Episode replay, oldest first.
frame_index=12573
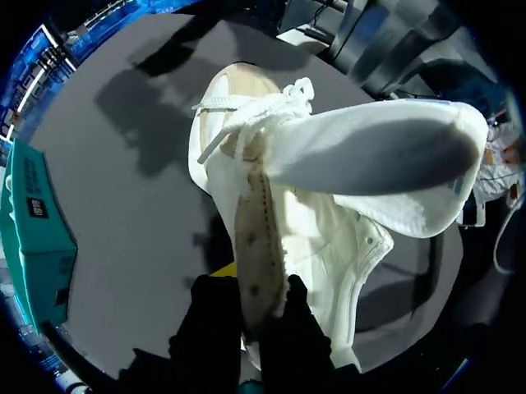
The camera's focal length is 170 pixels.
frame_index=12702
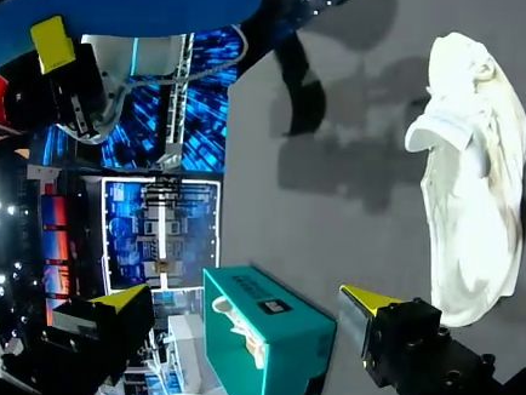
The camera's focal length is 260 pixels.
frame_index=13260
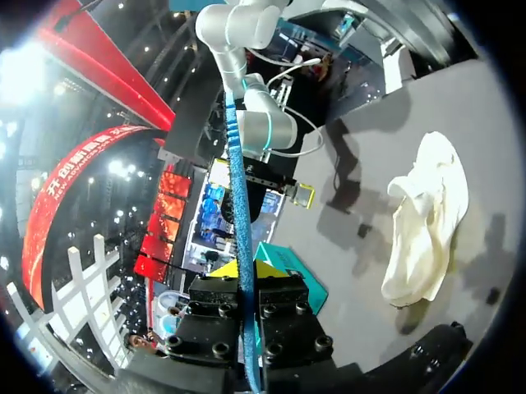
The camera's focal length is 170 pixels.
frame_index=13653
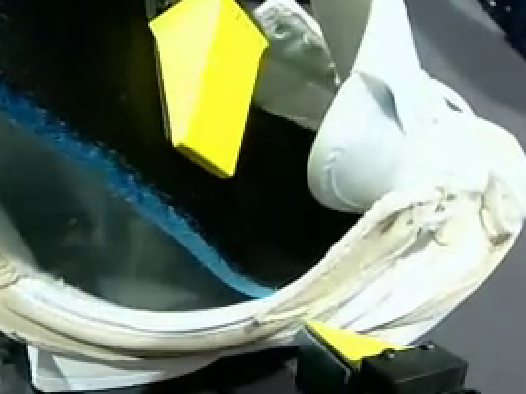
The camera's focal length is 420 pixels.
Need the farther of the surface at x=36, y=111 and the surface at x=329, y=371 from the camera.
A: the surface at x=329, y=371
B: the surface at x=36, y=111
A: the surface at x=329, y=371

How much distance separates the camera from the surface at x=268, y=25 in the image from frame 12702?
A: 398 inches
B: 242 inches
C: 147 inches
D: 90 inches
D: 90 inches

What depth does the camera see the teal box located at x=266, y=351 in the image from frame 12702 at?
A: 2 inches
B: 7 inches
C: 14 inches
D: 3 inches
C: 14 inches

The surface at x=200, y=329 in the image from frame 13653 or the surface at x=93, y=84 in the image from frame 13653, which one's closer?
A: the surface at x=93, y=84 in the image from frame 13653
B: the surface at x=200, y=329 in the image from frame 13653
A: the surface at x=93, y=84 in the image from frame 13653

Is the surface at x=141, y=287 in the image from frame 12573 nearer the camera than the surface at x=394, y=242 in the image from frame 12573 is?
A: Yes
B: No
A: Yes

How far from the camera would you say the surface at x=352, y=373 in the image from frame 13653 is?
3 inches

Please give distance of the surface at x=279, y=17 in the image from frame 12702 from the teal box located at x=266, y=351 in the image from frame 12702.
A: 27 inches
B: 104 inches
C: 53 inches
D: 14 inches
B: 104 inches

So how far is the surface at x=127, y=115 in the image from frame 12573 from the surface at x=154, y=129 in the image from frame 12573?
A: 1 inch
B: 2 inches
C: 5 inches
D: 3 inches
D: 3 inches

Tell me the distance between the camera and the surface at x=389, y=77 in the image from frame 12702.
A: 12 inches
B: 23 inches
A: 12 inches

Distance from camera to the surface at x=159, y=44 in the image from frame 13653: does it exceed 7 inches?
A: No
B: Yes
A: No

